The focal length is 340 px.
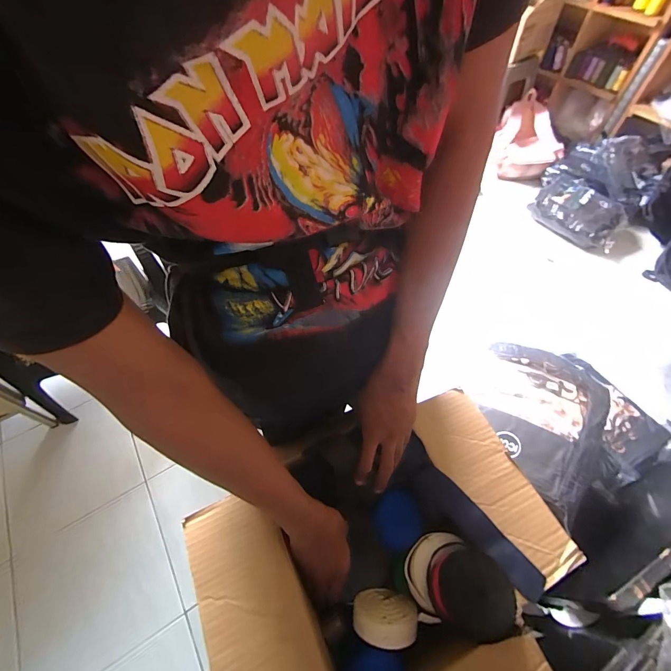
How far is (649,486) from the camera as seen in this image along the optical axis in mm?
828

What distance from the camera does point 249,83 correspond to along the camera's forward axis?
169 millimetres

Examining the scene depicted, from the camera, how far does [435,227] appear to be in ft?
1.06

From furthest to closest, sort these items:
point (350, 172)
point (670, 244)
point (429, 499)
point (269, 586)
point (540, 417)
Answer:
point (670, 244), point (540, 417), point (429, 499), point (269, 586), point (350, 172)

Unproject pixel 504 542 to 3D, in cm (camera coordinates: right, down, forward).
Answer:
(21.1, 25.8, 42.3)

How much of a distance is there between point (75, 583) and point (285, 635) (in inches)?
35.64

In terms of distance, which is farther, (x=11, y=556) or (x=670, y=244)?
(x=670, y=244)

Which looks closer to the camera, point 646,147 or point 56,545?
point 56,545

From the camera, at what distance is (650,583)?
1.472ft

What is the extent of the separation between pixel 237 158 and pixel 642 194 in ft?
7.34

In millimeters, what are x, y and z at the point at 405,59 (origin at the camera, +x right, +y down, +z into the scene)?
(45, -177, 218)

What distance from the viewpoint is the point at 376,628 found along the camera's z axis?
1.312ft

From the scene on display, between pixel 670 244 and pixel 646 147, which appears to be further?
pixel 646 147

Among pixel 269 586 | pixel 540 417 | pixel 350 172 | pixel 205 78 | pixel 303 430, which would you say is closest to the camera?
pixel 205 78

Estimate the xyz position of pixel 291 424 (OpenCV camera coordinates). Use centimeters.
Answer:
(-6.7, 13.7, 52.5)

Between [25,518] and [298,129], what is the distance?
4.678 feet

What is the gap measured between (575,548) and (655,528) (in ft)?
1.79

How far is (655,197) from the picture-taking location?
1644 millimetres

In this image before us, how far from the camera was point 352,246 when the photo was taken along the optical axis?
31.0 centimetres

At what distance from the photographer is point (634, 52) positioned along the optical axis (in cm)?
171.9

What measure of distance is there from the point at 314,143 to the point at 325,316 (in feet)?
0.50

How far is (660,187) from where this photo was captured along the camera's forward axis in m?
1.65

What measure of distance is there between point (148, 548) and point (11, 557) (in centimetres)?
39.6
